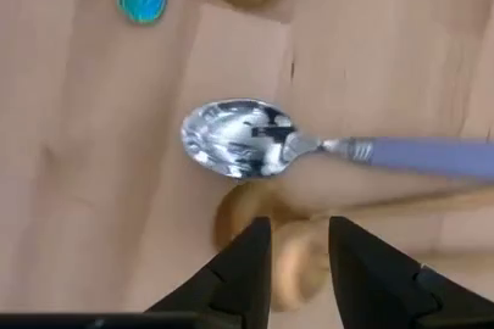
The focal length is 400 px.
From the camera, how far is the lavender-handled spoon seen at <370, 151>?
Around 0.176 meters.

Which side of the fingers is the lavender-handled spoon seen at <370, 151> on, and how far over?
I'd say 0.035 meters to the right.

